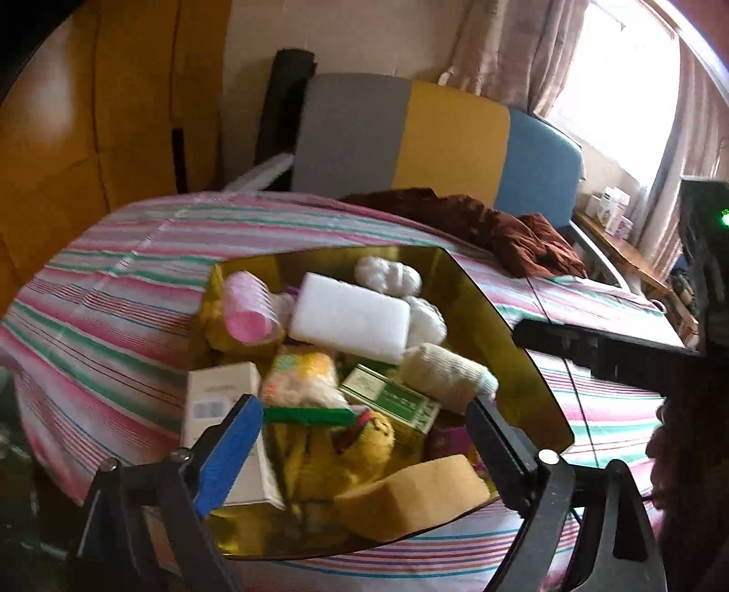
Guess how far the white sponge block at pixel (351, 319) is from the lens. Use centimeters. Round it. ~23 centimeters
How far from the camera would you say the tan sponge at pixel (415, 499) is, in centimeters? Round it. ~11 centimeters
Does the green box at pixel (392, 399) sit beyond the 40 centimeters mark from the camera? No
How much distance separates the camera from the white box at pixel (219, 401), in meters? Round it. ~0.16 meters
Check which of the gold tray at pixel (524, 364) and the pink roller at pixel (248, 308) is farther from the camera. The gold tray
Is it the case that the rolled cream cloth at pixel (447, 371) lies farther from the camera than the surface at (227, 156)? No
